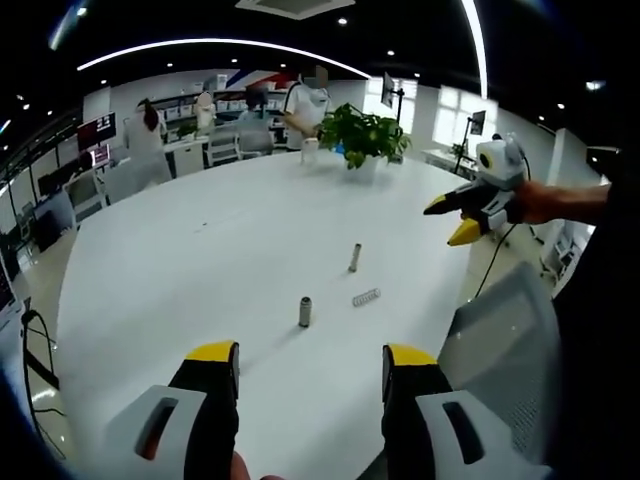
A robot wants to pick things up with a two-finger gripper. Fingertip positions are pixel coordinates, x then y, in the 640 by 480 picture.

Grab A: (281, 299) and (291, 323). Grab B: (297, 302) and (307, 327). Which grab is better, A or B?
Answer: B

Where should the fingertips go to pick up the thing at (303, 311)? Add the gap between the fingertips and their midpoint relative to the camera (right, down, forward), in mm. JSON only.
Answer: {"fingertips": [[293, 313], [317, 312]], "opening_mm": 34, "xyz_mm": [-13, 89, 286]}

